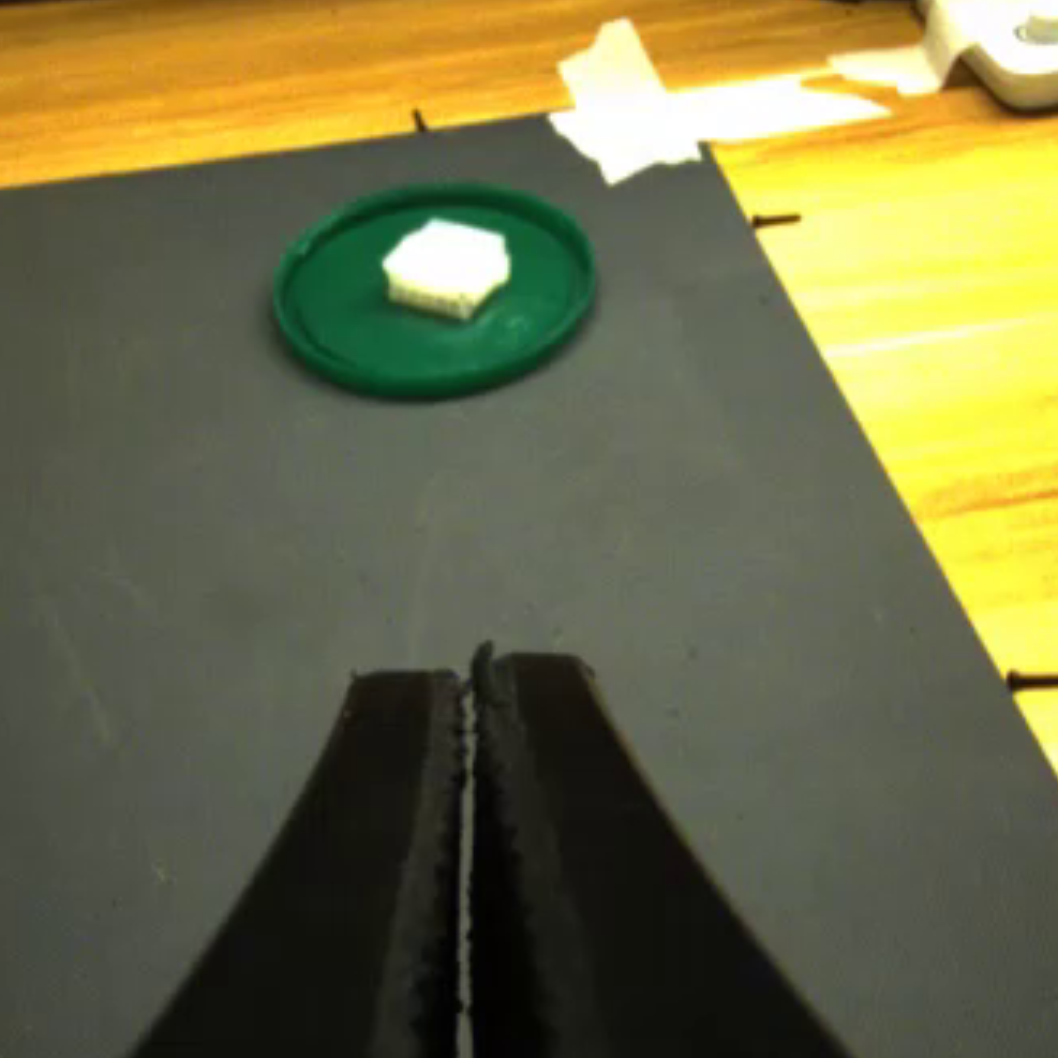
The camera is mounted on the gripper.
How wide do my fingers need to spread to hold the terminal at [445, 265]? 0.027m.
Between the terminal at [445, 265] and the lid at [538, 291], how far is it? 0.021m.
